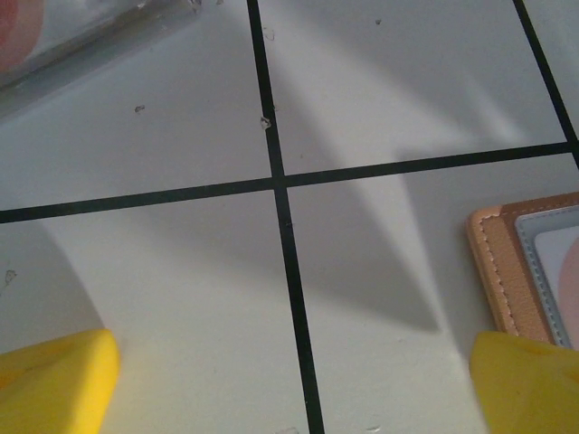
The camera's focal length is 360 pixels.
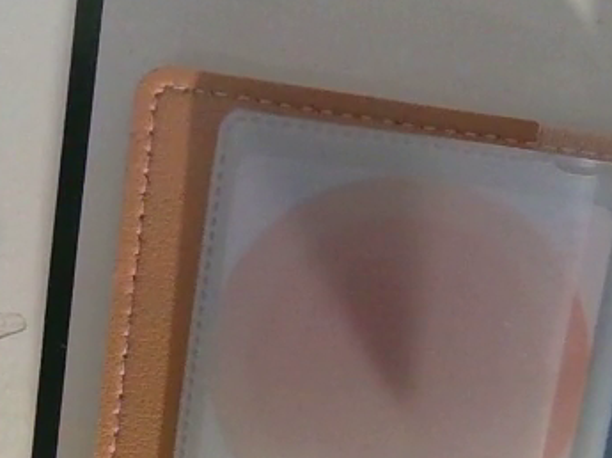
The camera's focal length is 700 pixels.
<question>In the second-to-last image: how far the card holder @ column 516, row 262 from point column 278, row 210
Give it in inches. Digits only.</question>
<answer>2.8</answer>
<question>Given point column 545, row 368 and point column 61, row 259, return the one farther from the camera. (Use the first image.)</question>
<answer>point column 61, row 259</answer>
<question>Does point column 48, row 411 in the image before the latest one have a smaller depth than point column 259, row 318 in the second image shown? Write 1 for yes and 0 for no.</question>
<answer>1</answer>
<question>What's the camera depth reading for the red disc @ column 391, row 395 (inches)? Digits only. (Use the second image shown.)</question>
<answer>4.0</answer>
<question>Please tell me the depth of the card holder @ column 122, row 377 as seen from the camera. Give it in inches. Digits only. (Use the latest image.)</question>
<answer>4.1</answer>
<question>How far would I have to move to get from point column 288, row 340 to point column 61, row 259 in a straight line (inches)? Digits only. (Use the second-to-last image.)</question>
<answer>2.7</answer>
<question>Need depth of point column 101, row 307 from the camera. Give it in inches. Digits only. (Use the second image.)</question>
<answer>4.2</answer>
